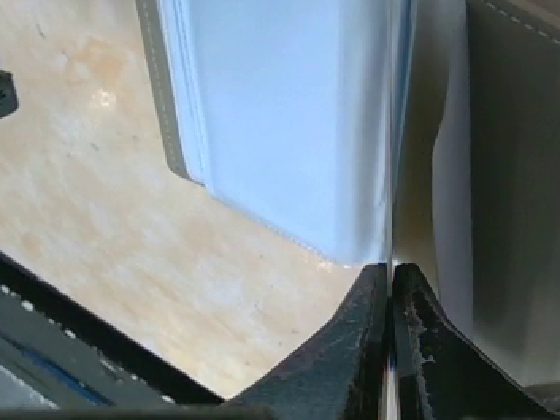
Point column 300, row 95 lies at roughly 17 cm from the camera.
The distance between the lens and point column 544, row 360 is 16 cm.
Checking point column 327, row 203 against point column 475, row 16, the one with less depth is point column 475, row 16.
In the depth comparison of point column 324, row 127 and point column 21, row 243, the closer one is point column 324, row 127.
The depth at point column 476, row 243 is 16 cm.
